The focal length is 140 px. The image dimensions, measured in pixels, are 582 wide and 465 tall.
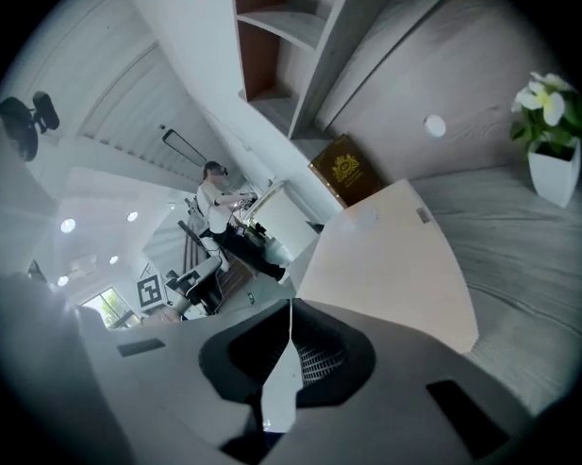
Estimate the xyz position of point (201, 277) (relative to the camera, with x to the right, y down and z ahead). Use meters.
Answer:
(-0.176, 0.090, 0.248)

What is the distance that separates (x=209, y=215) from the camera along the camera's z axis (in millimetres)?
1230

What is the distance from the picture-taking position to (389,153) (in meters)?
0.318

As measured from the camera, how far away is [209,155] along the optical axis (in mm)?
2707

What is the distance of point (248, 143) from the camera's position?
129.9 centimetres

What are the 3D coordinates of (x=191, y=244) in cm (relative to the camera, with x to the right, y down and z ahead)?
(-290.3, 37.0, 369.7)

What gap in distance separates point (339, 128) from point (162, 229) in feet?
14.935

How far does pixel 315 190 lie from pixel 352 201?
2.137 feet

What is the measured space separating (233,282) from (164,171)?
2.463 meters

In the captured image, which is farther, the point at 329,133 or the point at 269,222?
the point at 269,222

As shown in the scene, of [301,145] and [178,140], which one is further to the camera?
[178,140]

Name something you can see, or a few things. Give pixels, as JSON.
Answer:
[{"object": "board", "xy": [389, 263]}]

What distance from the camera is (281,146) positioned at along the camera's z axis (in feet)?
2.761

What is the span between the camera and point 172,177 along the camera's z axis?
212.5cm

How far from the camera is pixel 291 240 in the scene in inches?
44.26

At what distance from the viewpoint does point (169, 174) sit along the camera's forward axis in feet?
6.652

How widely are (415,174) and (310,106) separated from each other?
0.332 meters
